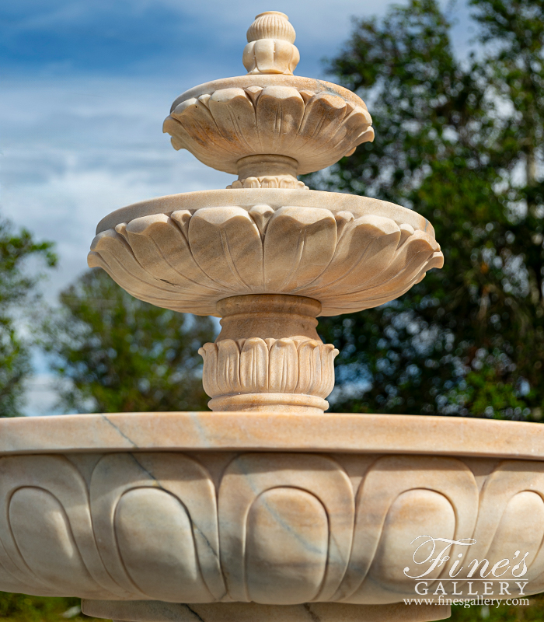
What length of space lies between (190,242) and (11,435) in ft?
4.07

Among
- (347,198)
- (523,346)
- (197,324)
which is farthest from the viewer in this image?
(197,324)

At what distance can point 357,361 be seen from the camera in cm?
1112

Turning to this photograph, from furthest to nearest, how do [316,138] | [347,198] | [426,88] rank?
[426,88] → [316,138] → [347,198]

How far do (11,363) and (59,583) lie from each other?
912 cm

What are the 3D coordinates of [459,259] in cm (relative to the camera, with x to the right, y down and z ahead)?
(278, -77, 1038)

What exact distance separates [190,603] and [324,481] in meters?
0.76

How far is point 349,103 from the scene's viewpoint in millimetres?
3537

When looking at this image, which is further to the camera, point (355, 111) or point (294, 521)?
point (355, 111)

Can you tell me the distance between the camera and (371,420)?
1967mm

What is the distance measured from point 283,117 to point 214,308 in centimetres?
111

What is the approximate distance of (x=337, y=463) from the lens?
80.3 inches

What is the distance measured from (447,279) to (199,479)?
9105 millimetres

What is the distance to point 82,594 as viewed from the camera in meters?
2.35

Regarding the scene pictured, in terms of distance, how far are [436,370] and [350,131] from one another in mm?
7592

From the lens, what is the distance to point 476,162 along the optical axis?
12.0 meters

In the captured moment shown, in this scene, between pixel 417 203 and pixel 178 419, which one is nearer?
pixel 178 419

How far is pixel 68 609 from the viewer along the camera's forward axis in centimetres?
1038

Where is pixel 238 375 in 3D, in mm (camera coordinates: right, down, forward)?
(-161, 317, 3416)

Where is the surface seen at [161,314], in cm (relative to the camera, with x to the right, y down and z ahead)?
(-290, 9, 1834)

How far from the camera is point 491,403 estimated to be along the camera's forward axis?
30.7 feet

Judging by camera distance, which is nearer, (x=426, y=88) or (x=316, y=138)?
(x=316, y=138)

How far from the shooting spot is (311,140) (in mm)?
3658
